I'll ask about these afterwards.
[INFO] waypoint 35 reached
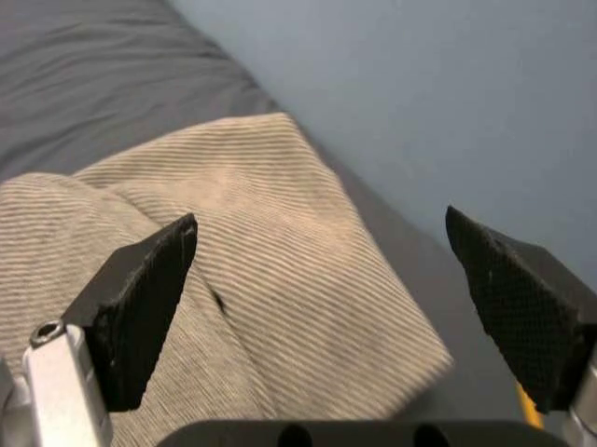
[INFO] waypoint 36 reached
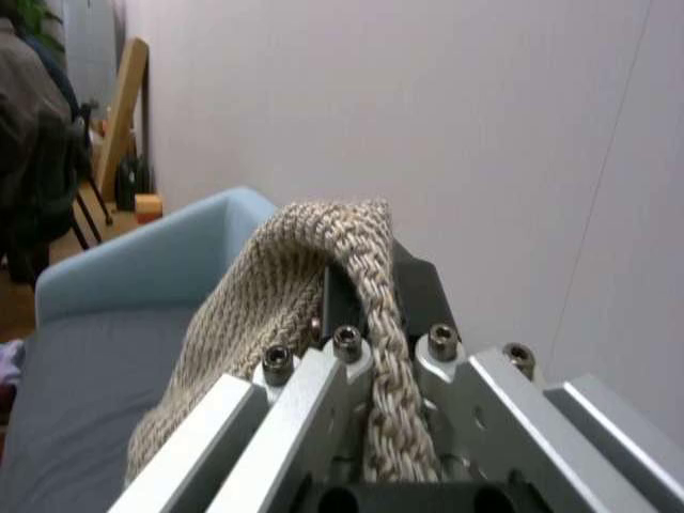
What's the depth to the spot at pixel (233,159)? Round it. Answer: Depth: 165 centimetres.
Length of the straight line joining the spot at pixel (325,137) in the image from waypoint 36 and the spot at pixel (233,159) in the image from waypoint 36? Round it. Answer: Estimated: 77 centimetres.
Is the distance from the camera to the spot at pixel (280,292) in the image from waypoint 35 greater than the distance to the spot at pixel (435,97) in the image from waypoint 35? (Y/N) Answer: N
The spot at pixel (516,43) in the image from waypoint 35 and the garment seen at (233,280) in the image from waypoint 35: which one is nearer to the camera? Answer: the garment seen at (233,280) in the image from waypoint 35
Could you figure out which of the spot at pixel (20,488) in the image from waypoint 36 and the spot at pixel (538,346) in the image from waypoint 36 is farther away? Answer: I'd go with the spot at pixel (20,488) in the image from waypoint 36.
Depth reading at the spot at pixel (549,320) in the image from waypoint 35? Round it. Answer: About 8 centimetres.
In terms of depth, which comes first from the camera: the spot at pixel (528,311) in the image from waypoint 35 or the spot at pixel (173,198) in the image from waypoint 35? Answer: The closer one is the spot at pixel (528,311) in the image from waypoint 35.
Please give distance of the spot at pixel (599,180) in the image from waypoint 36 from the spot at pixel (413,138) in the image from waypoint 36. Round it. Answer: 36 centimetres
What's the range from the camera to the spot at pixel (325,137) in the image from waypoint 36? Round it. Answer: Around 104 centimetres.
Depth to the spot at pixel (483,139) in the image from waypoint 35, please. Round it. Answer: The camera is 44 centimetres from the spot at pixel (483,139) in the image from waypoint 35.
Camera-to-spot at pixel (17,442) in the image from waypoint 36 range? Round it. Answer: I'd say 78 centimetres.
